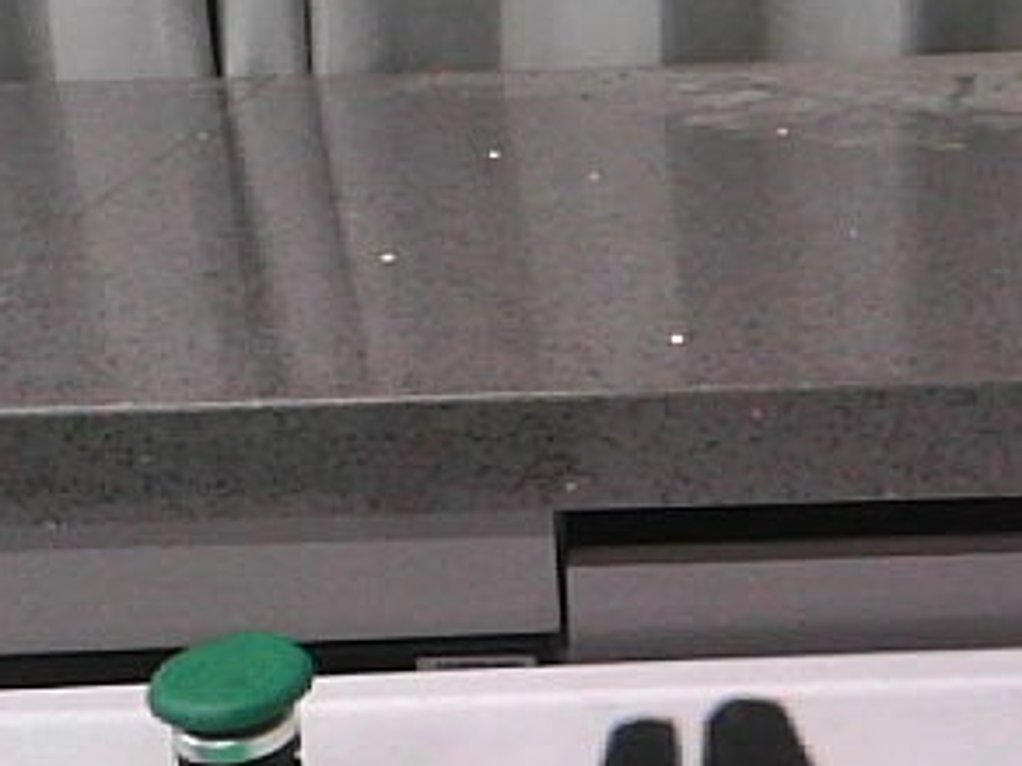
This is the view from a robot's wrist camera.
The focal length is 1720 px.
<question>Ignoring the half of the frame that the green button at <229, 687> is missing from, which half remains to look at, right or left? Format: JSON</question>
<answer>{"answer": "left"}</answer>
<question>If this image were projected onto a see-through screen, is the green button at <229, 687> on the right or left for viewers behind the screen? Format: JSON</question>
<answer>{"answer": "right"}</answer>
